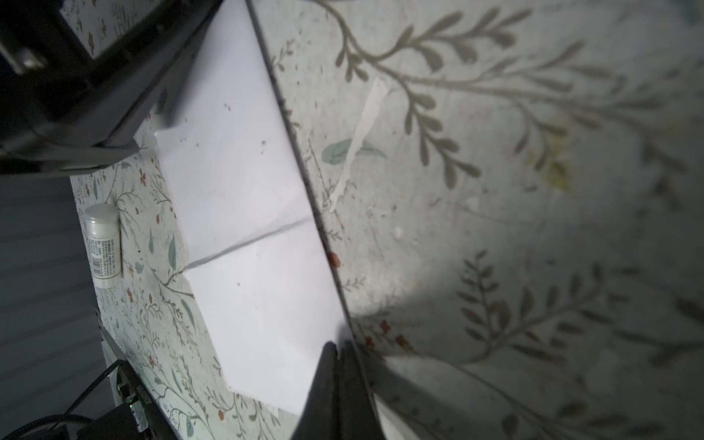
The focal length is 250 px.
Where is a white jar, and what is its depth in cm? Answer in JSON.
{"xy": [101, 216], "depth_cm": 25.2}
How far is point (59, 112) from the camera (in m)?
0.074
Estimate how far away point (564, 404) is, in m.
0.057
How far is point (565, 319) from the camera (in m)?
0.054
